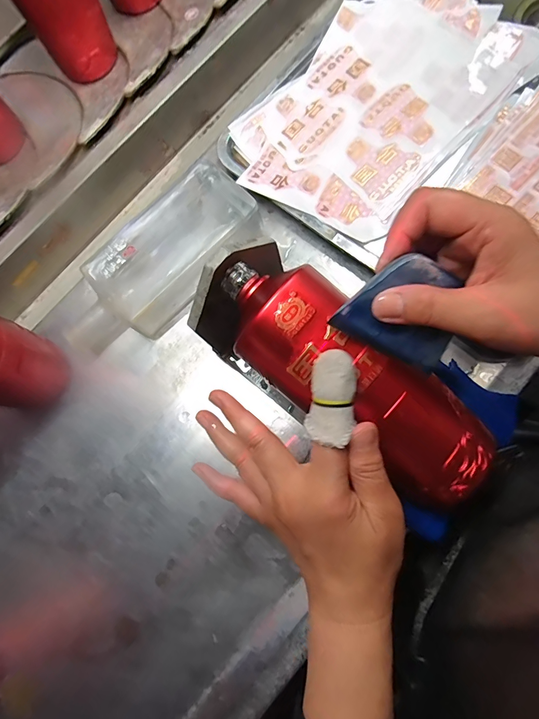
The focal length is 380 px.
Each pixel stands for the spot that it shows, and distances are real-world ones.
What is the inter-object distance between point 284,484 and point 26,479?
1.007ft

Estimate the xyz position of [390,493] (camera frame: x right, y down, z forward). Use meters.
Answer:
(0.074, 0.082, 0.231)

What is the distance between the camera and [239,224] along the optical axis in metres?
0.372

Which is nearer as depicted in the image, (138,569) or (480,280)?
(480,280)

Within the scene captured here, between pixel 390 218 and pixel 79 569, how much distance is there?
1.535 feet

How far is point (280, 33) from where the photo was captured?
0.501 m

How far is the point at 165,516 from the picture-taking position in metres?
0.363

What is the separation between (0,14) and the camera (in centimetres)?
50.6

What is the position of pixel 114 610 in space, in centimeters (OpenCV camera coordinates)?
(-14.6, 23.6, 35.4)

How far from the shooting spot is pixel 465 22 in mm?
421

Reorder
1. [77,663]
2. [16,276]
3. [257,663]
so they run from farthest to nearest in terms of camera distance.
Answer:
[16,276]
[77,663]
[257,663]

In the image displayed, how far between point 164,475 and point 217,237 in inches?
9.46

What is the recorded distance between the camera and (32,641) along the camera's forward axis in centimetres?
36.5

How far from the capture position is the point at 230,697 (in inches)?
12.44

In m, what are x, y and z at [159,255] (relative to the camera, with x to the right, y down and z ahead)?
(-0.108, -0.102, 0.369)

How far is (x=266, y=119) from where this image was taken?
431 millimetres

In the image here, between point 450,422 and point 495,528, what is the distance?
0.108 m

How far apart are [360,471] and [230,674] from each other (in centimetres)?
24.0

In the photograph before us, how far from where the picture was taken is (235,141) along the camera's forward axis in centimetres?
43.2

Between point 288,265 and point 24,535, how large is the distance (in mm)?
385

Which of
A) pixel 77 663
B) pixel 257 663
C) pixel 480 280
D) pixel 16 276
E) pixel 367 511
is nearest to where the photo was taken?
pixel 480 280

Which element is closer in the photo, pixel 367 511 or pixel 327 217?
pixel 367 511

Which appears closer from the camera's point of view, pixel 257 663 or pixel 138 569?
pixel 257 663
